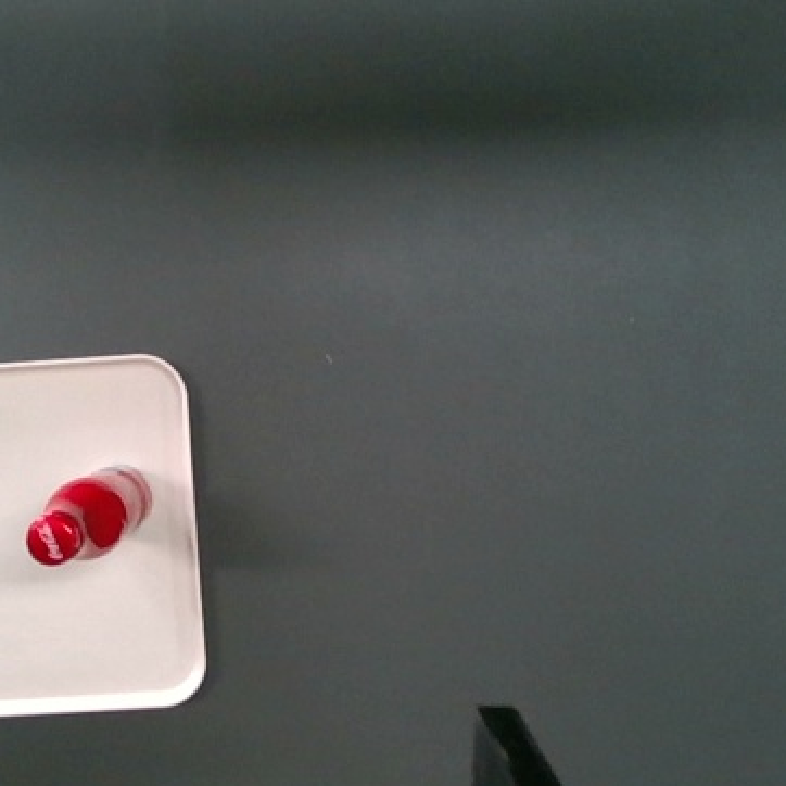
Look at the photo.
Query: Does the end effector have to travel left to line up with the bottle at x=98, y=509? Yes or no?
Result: yes
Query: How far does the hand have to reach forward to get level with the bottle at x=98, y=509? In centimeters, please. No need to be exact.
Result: approximately 33 centimeters
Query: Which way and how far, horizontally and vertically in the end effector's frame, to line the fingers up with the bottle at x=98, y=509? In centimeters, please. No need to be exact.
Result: left by 9 centimeters, down by 3 centimeters
